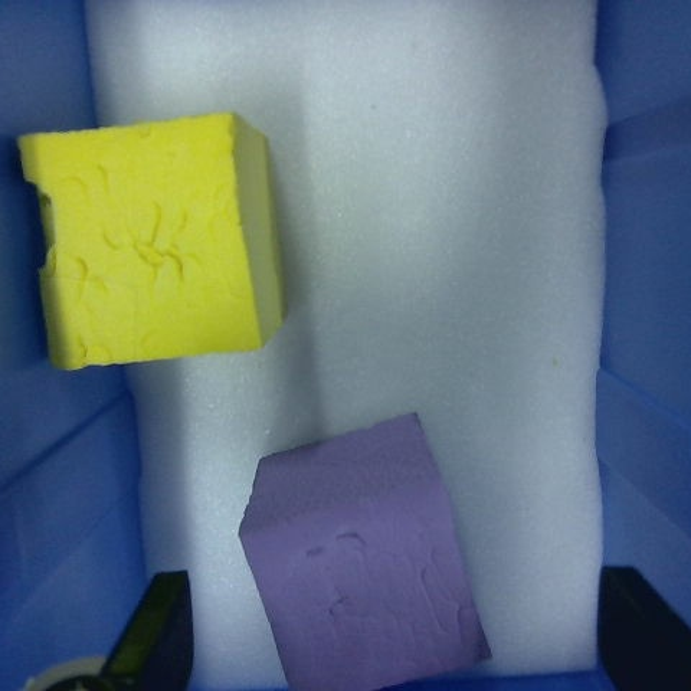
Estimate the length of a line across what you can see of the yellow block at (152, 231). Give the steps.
Real size ≈ 5.7 cm
Edge pixels: (141, 125), (167, 359)
Size in the image = √((167 − 141)² + (359 − 125)²) = 235 px
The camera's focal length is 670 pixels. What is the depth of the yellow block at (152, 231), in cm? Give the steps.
Depth = focal length × real size / size in the image = 670 × 5.7 / 235 = 16.3 cm
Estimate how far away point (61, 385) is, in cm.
18.3
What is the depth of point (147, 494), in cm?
23.3
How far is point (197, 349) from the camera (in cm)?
16.8
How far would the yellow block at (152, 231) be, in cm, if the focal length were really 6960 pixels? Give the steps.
Depth = focal length × real size / size in the image = 6960 × 5.7 / 235 = 168.8 cm
